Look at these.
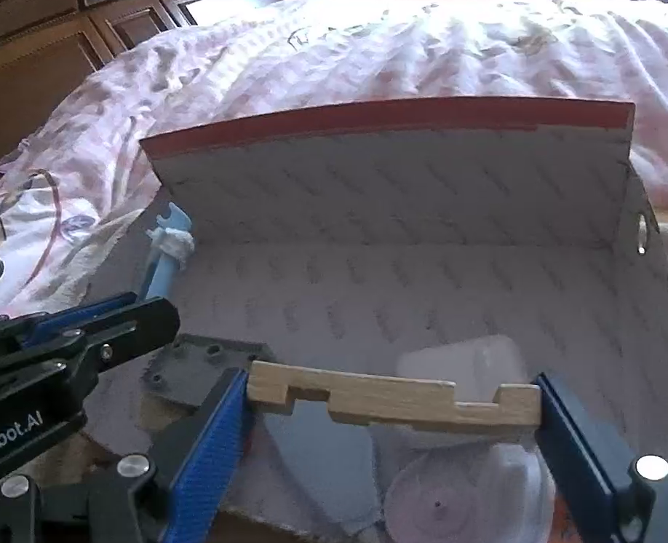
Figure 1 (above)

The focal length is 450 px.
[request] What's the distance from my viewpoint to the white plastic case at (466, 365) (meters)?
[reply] 0.162 metres
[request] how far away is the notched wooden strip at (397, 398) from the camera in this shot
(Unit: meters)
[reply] 0.106 metres
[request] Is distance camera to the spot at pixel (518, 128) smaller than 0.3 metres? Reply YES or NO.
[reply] YES
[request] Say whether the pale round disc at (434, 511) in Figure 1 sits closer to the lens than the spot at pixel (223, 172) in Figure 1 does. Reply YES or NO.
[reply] YES
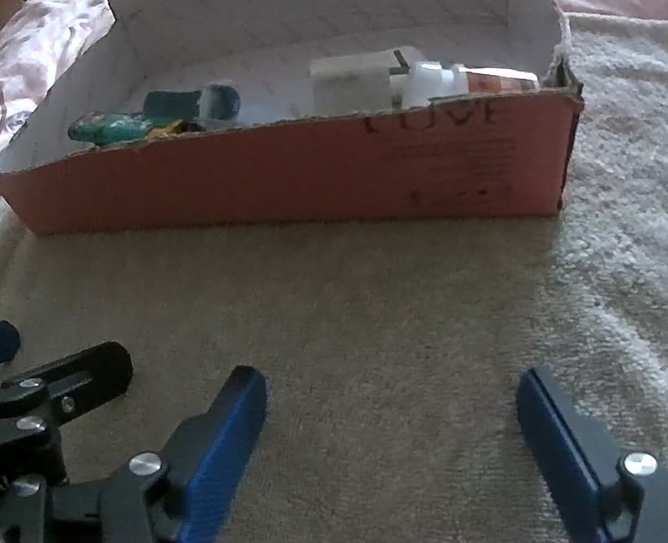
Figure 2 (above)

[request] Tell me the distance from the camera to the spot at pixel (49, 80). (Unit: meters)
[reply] 0.475 metres
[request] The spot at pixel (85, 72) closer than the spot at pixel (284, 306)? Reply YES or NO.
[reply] NO
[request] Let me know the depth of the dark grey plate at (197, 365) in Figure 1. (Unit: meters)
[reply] 0.215 metres
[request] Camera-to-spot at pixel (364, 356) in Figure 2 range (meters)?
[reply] 0.133 metres
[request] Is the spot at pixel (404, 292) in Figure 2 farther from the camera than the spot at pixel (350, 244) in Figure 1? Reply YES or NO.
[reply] NO
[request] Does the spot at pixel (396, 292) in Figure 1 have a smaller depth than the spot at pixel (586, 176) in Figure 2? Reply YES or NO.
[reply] NO
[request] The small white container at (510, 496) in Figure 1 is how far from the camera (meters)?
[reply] 0.104 metres
